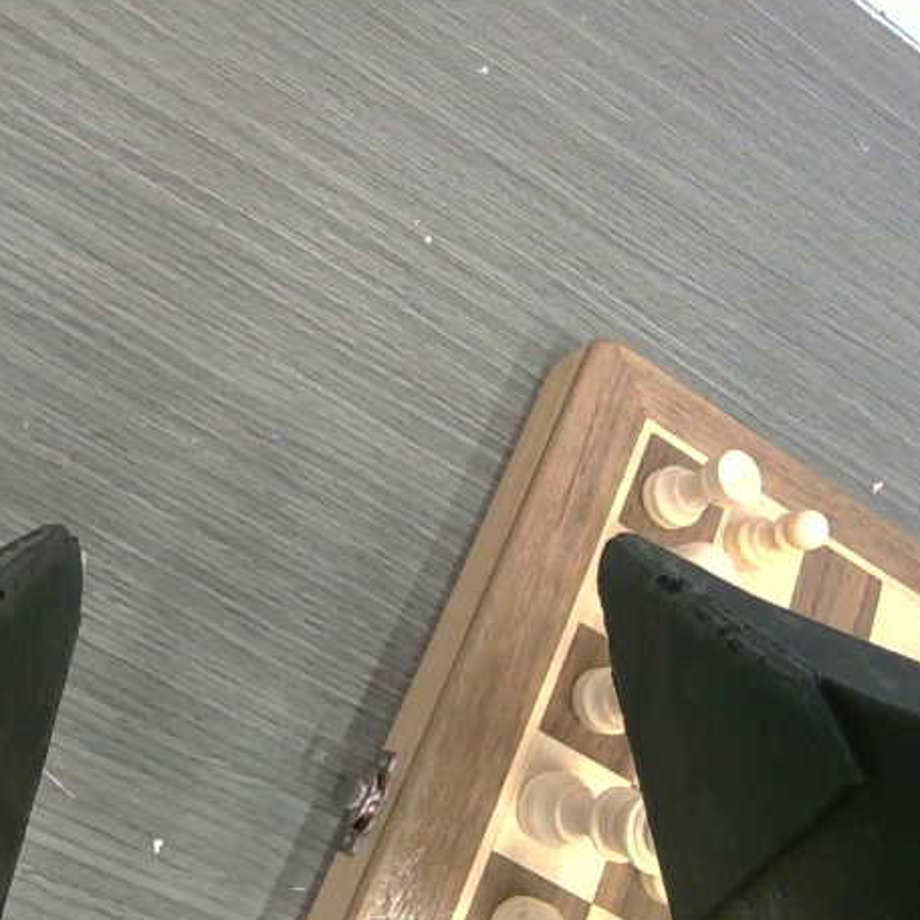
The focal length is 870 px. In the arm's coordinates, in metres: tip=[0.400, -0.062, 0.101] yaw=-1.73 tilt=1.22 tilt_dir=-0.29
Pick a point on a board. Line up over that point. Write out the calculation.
Board: at (444, 860)
Where the gripper would land: (232, 619)
Offset right in the picture: about 0.048 m
Offset up in the picture: about -0.056 m
Picture right, in the arm's axes = (cos(yaw), sin(yaw)) = (cos(-1.73), sin(-1.73)) = (-0.159, -0.987)
Picture up, in the arm's axes = (-sin(yaw), cos(yaw)) = (0.987, -0.159)
Move = offset right * picture right + offset up * picture up = 0.048 * (-0.159, -0.987) + (-0.056) * (0.987, -0.159) = (-0.063, -0.038) m
Target = tip + move = (0.400, -0.062) + (-0.063, -0.038) = (0.337, -0.100) m
Distance to move = sqrt((-0.063)^2 + (-0.038)^2) = 0.074 m
Lined up before the move (within 0.02 m)? 0.074 >= 0.02, so no
